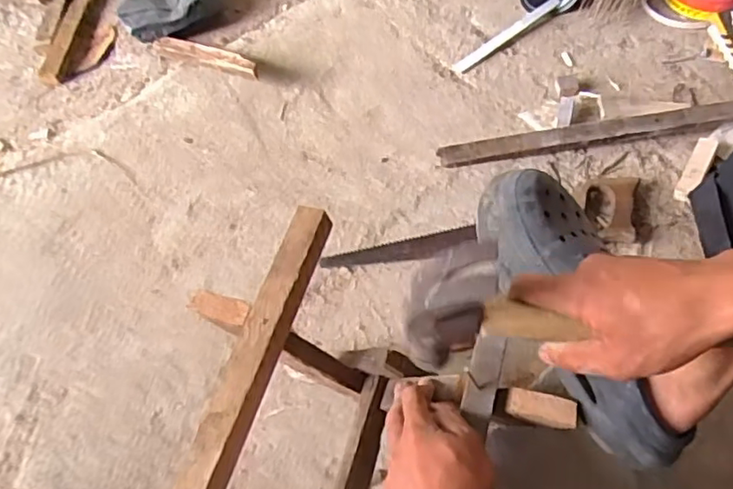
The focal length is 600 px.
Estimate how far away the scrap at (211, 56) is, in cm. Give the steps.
Edge pixels: (152, 43), (257, 68)
Actual size ≈ 17.4 cm
Apparent size = √((257 - 152)² + (68 - 43)²) = 108 px
Distance from the camera = focal length · actual size / apparent size = 600 · 17.4 / 108 = 96.7 cm
